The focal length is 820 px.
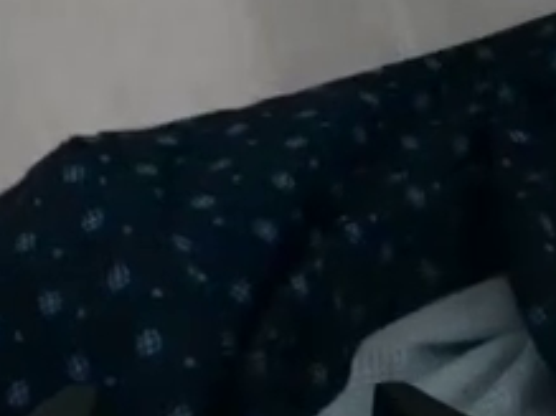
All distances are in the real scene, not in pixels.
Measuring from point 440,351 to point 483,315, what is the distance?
0.013 m

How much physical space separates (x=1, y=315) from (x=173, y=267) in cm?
4.0

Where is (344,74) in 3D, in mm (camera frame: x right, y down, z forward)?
(18, -38, 247)

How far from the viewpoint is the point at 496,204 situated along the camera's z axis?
0.205 meters

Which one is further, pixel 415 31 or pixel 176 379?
pixel 415 31

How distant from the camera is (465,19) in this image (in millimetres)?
264

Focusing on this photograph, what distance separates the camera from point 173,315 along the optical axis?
0.576ft

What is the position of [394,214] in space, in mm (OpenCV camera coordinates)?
(27, 2, 203)

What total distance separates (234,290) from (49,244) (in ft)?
0.142

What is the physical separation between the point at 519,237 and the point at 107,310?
0.096 meters

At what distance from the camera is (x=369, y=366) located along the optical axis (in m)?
0.189

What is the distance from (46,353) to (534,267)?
110 millimetres

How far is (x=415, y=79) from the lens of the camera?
9.09 inches

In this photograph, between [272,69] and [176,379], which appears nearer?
[176,379]

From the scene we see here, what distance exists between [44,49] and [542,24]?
140mm

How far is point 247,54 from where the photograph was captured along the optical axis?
24.8 centimetres

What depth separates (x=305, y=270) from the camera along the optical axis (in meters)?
0.191

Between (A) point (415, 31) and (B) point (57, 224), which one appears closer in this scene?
(B) point (57, 224)

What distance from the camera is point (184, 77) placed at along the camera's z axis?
0.240m

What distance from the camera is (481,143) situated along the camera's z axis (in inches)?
8.51

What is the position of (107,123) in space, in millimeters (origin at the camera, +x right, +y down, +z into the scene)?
(-48, -24, 229)
